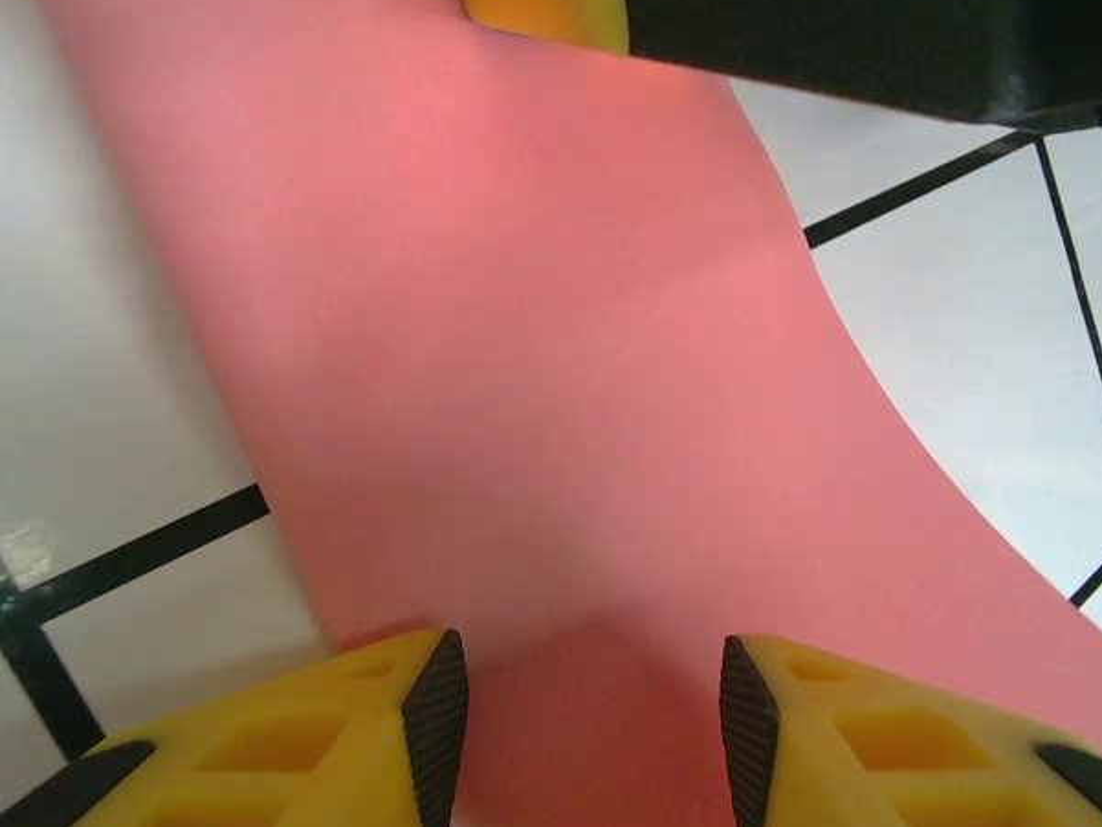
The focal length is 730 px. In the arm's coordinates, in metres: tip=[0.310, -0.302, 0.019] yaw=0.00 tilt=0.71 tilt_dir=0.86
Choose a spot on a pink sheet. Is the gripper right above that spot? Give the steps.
Pink sheet: at (560, 411)
Spot straight below the gripper: (561, 648)
Error right in the image ~ -0.001 m
Error up in the image ~ 0.033 m
Image right, in the arm's axes = (cos(yaw), sin(yaw)) = (cos(0.00), sin(0.00)) = (1.000, 0.000)
Image up, in the arm's axes = (-sin(yaw), cos(yaw)) = (0.000, 1.000)
Move = error right * image right + error up * image up = -0.001 * (1.000, 0.000) + 0.033 * (0.000, 1.000) = (-0.001, 0.033) m
New position = tip + move = (0.310, -0.302) + (-0.001, 0.033) = (0.309, -0.269) m
Distance to move = sqrt((-0.001)**2 + 0.033**2) = 0.033 m
Lined up (within 0.02 m)? 0.033 >= 0.02, so no
